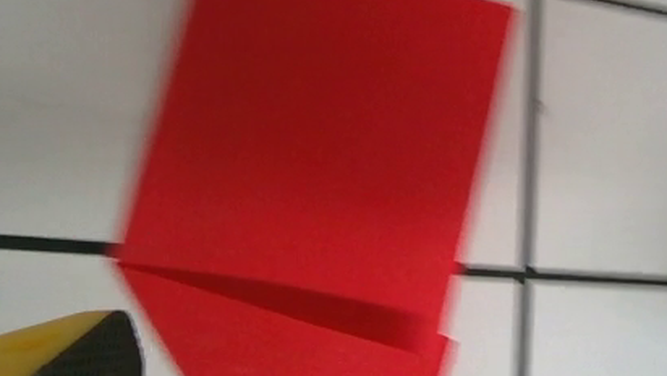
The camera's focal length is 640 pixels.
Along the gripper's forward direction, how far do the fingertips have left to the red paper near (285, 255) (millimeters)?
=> 73
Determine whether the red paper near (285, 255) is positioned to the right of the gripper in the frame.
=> no
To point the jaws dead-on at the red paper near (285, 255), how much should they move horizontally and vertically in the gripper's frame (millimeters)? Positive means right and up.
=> (-36, -44)
